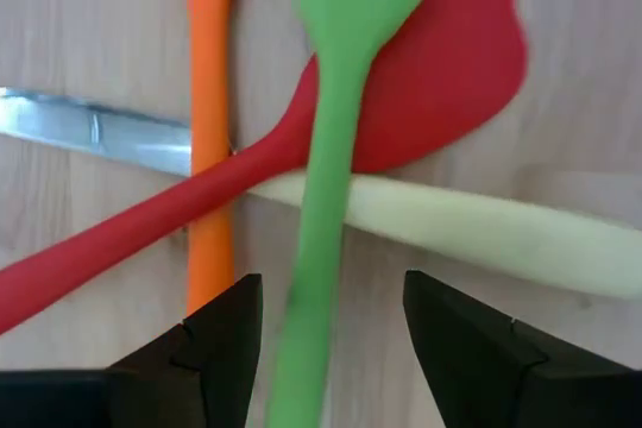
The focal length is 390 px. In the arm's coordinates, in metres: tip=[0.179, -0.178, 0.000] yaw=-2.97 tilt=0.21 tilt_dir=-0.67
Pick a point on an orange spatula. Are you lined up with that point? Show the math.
Orange spatula: at (211, 247)
Where the gripper would land: (329, 285)
Error right in the picture ~ -0.035 m
Error up in the picture ~ 0.009 m
Picture right, in the arm's axes = (cos(yaw), sin(yaw)) = (cos(-2.97), sin(-2.97)) = (-0.985, -0.171)
Picture up, in the arm's axes = (-sin(yaw), cos(yaw)) = (0.171, -0.985)
Move = error right * picture right + error up * picture up = -0.035 * (-0.985, -0.171) + 0.009 * (0.171, -0.985) = (0.036, -0.003) m
New position = tip + move = (0.179, -0.178) + (0.036, -0.003) = (0.215, -0.181) m
Length of the move = sqrt(0.036**2 + (-0.003)**2) = 0.036 m
Lined up (within 0.02 m)? 0.036 >= 0.02, so no
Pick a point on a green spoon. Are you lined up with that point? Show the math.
Green spoon: at (320, 203)
Where the gripper would land: (329, 285)
Error right in the picture ~ -0.003 m
Error up in the picture ~ 0.024 m
Picture right, in the arm's axes = (cos(yaw), sin(yaw)) = (cos(-2.97), sin(-2.97)) = (-0.985, -0.171)
Picture up, in the arm's axes = (-sin(yaw), cos(yaw)) = (0.171, -0.985)
Move = error right * picture right + error up * picture up = -0.003 * (-0.985, -0.171) + 0.024 * (0.171, -0.985) = (0.007, -0.023) m
New position = tip + move = (0.179, -0.178) + (0.007, -0.023) = (0.186, -0.201) m
Length of the move = sqrt(0.007**2 + (-0.023)**2) = 0.024 m
Lined up (within 0.02 m)? 0.024 >= 0.02, so no
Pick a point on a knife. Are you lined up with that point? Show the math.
Knife: at (77, 125)
Where the gripper would land: (329, 285)
Error right in the picture ~ -0.085 m
Error up in the picture ~ 0.046 m
Picture right, in the arm's axes = (cos(yaw), sin(yaw)) = (cos(-2.97), sin(-2.97)) = (-0.985, -0.171)
Picture up, in the arm's axes = (-sin(yaw), cos(yaw)) = (0.171, -0.985)
Move = error right * picture right + error up * picture up = -0.085 * (-0.985, -0.171) + 0.046 * (0.171, -0.985) = (0.092, -0.031) m
New position = tip + move = (0.179, -0.178) + (0.092, -0.031) = (0.271, -0.209) m
Length of the move = sqrt(0.092**2 + (-0.031)**2) = 0.097 m
Lined up (within 0.02 m)? 0.097 >= 0.02, so no
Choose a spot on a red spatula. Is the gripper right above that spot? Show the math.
Red spatula: at (388, 107)
Where the gripper would land: (329, 285)
Error right in the picture ~ 0.015 m
Error up in the picture ~ 0.049 m
Picture right, in the arm's axes = (cos(yaw), sin(yaw)) = (cos(-2.97), sin(-2.97)) = (-0.985, -0.171)
Picture up, in the arm's axes = (-sin(yaw), cos(yaw)) = (0.171, -0.985)
Move = error right * picture right + error up * picture up = 0.015 * (-0.985, -0.171) + 0.049 * (0.171, -0.985) = (-0.006, -0.051) m
New position = tip + move = (0.179, -0.178) + (-0.006, -0.051) = (0.173, -0.229) m
Length of the move = sqrt((-0.006)**2 + (-0.051)**2) = 0.051 m
Lined up (within 0.02 m)? 0.051 >= 0.02, so no
